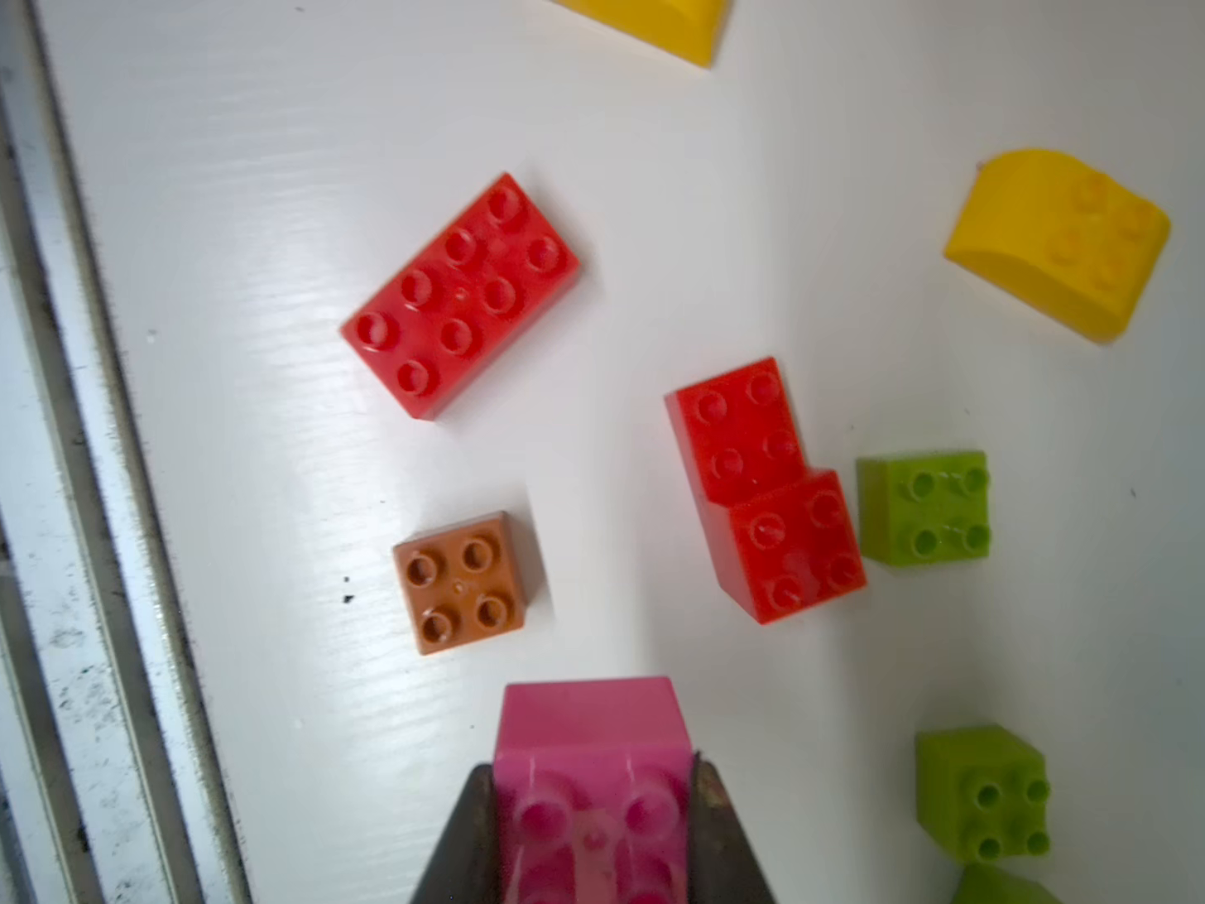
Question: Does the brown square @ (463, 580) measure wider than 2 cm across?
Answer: Yes

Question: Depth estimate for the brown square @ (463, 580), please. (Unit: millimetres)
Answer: Around 161 mm

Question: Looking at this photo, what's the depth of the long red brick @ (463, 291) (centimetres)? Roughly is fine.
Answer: Around 16 cm

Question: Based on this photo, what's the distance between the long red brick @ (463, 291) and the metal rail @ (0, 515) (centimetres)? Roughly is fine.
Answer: Around 15 cm

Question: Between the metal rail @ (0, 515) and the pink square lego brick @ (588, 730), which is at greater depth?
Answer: The metal rail

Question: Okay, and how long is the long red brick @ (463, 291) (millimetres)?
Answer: Around 63 mm

